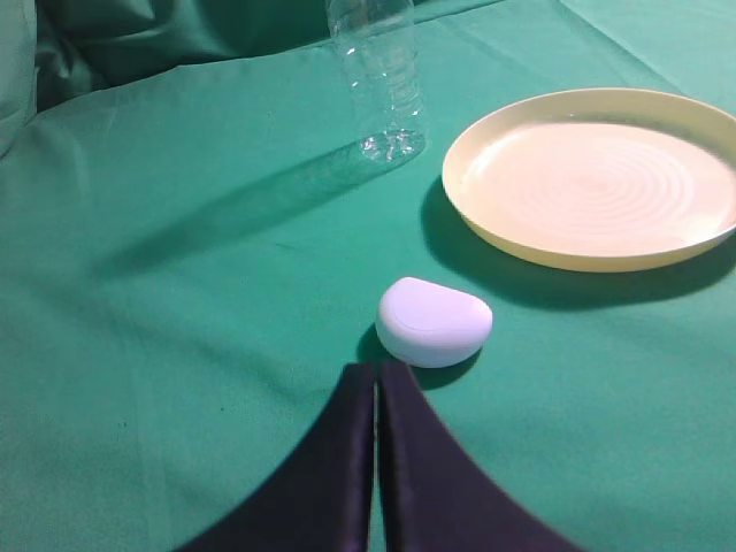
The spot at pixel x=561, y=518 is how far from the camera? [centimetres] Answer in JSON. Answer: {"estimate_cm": 22.3}
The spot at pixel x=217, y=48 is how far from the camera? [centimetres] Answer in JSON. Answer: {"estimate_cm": 67.2}
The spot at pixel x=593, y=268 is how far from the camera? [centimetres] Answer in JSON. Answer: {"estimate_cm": 30.6}
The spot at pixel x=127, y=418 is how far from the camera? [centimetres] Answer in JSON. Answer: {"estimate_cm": 31.8}
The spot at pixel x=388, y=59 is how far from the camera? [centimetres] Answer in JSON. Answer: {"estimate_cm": 40.4}
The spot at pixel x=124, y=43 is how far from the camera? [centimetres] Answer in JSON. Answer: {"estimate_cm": 66.3}
